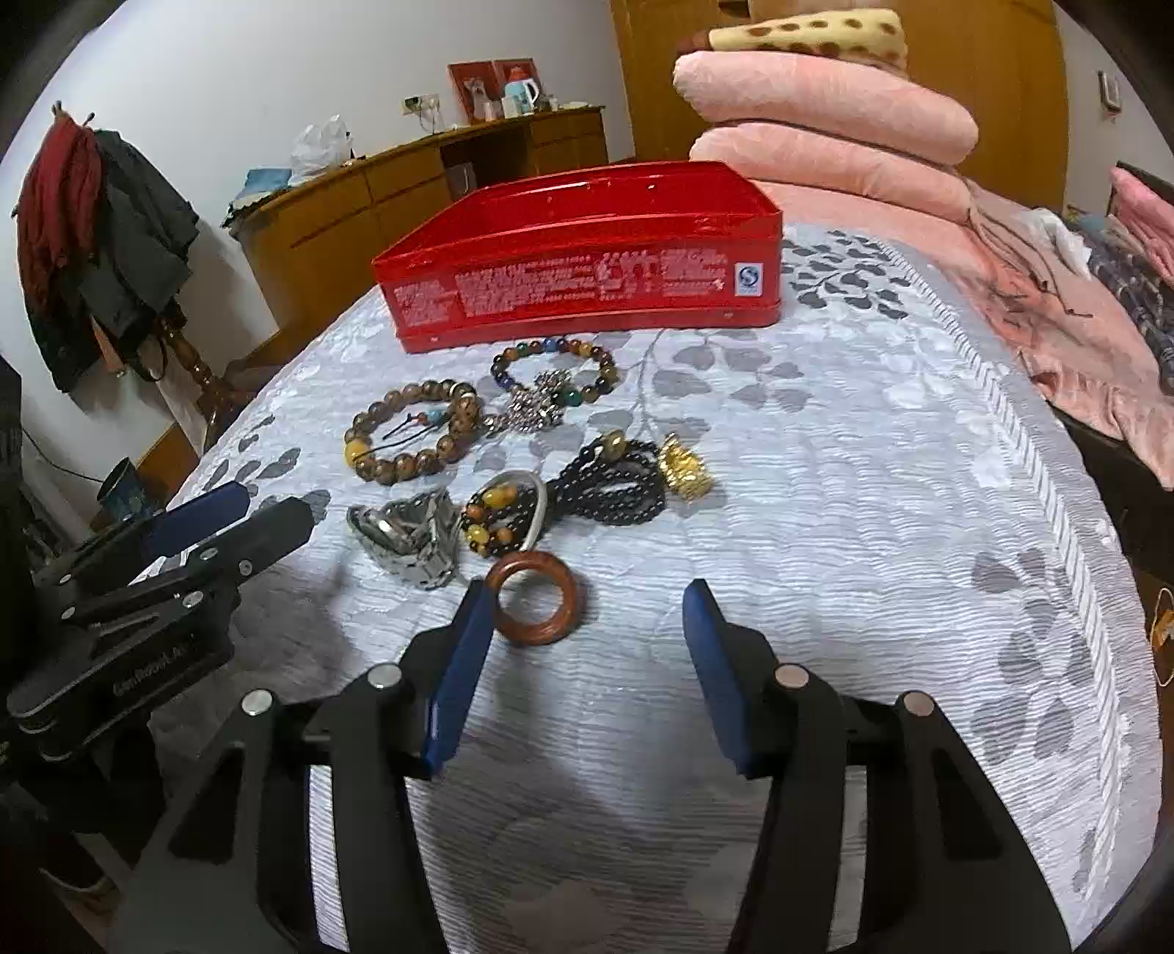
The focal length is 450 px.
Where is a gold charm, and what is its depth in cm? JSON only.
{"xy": [687, 475], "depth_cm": 15.9}
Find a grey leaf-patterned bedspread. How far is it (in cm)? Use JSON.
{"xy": [902, 518], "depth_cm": 13.7}
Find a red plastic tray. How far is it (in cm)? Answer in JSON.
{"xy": [642, 243], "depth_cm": 20.9}
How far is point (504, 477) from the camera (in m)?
0.180
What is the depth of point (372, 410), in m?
0.220
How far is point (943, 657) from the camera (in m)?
0.098
